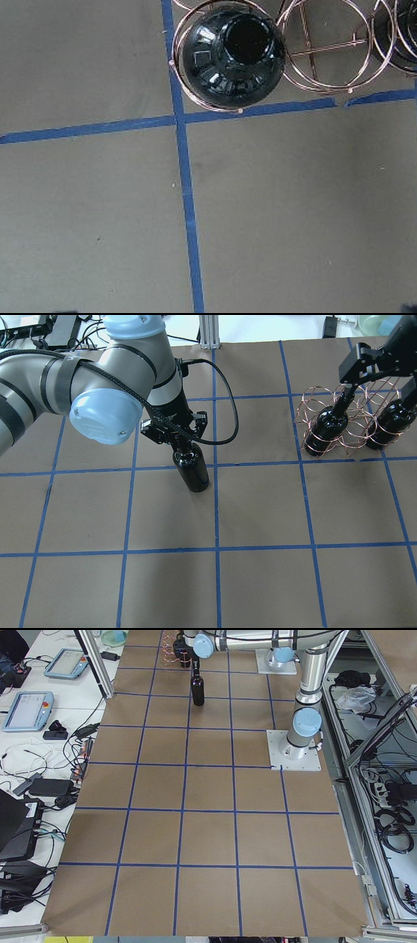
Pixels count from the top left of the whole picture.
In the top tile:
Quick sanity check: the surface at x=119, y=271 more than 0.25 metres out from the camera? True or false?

True

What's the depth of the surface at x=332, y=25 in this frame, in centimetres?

51 centimetres

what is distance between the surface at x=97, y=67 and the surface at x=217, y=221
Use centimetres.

19 centimetres

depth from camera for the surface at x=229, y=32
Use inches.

10 inches

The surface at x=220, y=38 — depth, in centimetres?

27 centimetres

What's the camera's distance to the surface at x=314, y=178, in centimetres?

52 centimetres

